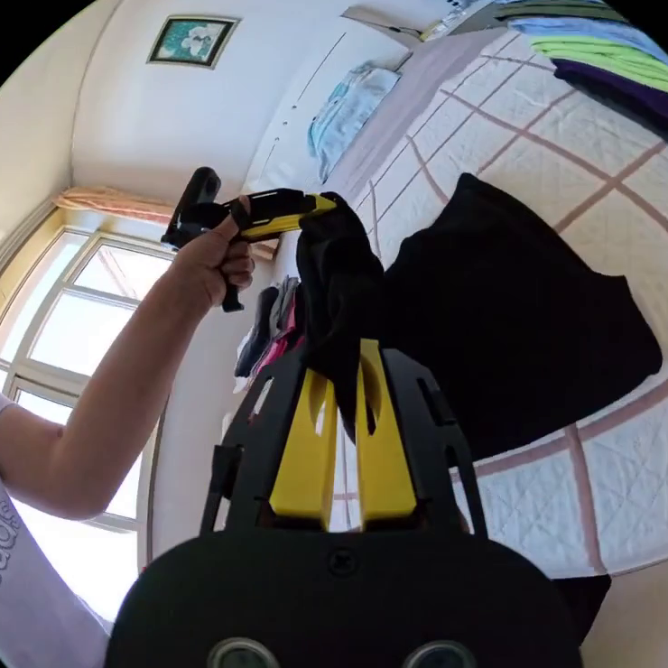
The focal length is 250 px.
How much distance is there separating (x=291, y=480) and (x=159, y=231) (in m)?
2.439

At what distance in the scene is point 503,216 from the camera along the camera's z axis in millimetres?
226

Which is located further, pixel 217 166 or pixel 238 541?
pixel 217 166

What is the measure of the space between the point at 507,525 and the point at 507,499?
2.4cm

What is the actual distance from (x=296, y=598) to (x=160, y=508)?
49.45 inches

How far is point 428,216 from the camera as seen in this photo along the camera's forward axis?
0.378 m

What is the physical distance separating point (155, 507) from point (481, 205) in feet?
4.596

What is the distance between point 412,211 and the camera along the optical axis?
1.400 ft

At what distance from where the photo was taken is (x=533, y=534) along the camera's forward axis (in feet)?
0.373

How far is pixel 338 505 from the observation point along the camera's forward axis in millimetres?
347

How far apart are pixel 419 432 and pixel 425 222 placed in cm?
39.5

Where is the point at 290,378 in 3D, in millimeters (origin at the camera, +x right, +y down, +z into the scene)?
(-17, 17, 95)

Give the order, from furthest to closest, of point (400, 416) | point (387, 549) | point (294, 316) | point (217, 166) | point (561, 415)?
point (217, 166)
point (294, 316)
point (561, 415)
point (400, 416)
point (387, 549)

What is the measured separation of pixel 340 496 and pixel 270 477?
1.189ft

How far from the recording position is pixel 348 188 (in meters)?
0.843

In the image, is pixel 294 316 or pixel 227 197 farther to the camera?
pixel 227 197

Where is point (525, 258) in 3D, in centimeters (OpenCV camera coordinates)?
(17.6, -7.8, 19.1)

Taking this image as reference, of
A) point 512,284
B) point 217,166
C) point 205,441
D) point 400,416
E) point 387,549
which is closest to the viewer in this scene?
point 387,549

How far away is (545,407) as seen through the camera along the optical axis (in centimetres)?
14.4

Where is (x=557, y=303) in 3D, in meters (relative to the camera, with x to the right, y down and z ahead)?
(0.178, -0.032, 0.154)

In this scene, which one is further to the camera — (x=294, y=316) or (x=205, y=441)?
(x=205, y=441)

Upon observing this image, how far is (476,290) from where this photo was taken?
0.229 metres

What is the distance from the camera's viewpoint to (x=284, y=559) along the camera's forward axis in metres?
0.039
